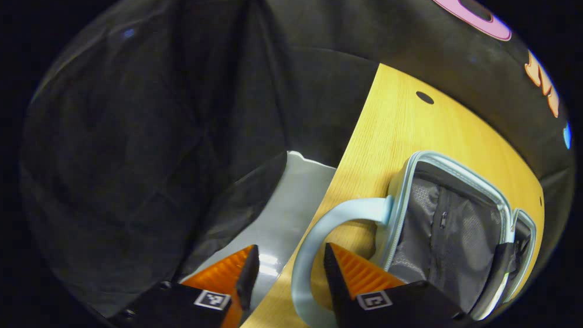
closer one (pixel (437, 239), pixel (258, 160)): pixel (437, 239)
camera range to pixel (435, 131) (m): 0.307
distance from camera to pixel (350, 88) (m): 0.561
